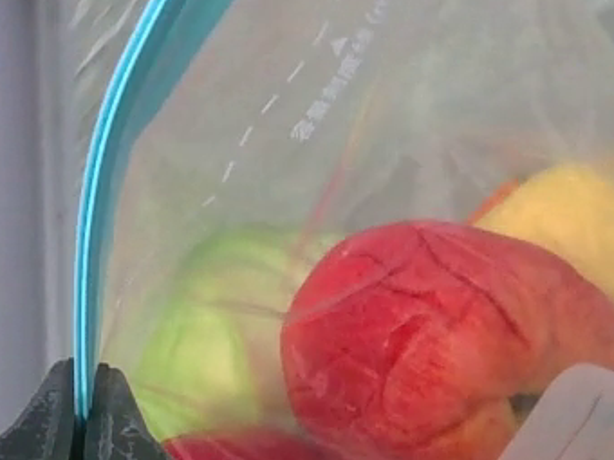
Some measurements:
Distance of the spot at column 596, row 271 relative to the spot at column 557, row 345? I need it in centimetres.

3.6 cm

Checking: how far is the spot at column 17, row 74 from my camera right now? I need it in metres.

0.543 m

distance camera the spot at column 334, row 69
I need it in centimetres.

39.5 cm

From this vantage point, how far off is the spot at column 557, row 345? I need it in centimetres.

16.1 cm

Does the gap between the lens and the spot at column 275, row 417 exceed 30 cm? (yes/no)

no

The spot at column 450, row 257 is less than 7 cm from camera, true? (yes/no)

no

